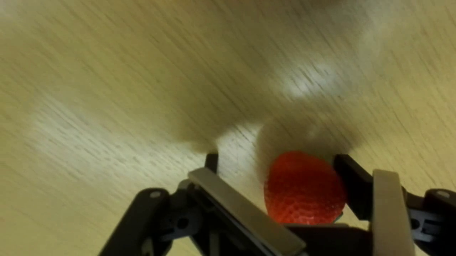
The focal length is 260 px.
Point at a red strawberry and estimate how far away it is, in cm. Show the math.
Pixel: (304, 191)
Endpoints: (264, 186), (344, 189)
Size in pixels = sqrt((344 - 264)^2 + (189 - 186)^2) = 80 px
True size: about 4.3 cm
Depth = focal length * true size / size in pixels = 260 * 4.3 / 80 = 14.0 cm
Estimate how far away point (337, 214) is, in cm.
13.7
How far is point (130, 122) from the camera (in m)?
0.151
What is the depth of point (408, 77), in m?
0.144
